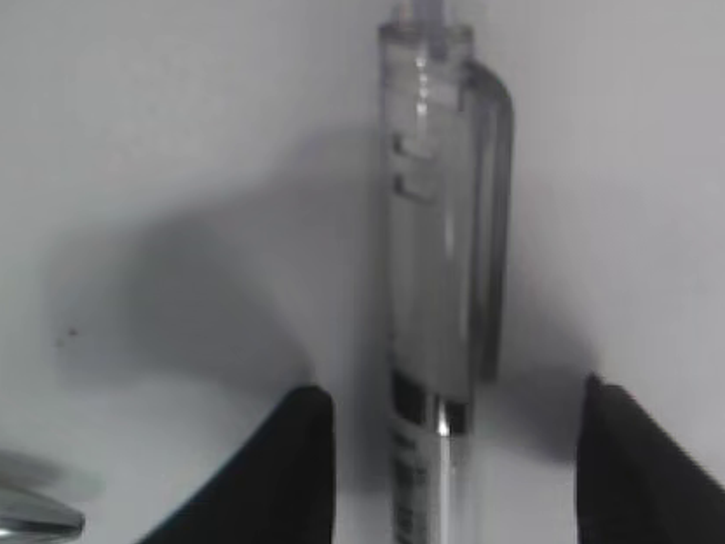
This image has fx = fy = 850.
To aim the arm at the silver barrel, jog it 0 centimetres left and 2 centimetres up.
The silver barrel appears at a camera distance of 11 centimetres.
